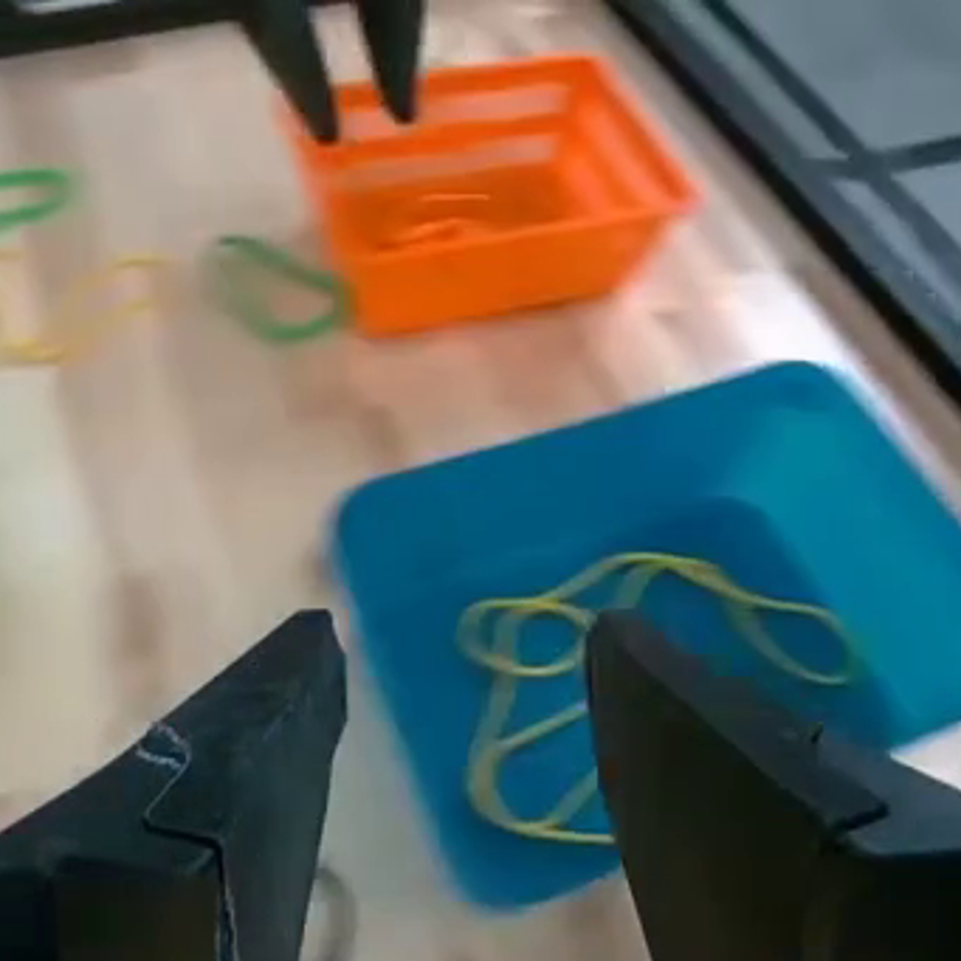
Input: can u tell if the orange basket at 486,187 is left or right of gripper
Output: right
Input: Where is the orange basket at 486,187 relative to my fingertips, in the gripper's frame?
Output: right 1.4 in, then up 1.6 in, then forward 14.9 in
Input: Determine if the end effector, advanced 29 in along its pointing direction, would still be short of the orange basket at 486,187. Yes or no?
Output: no
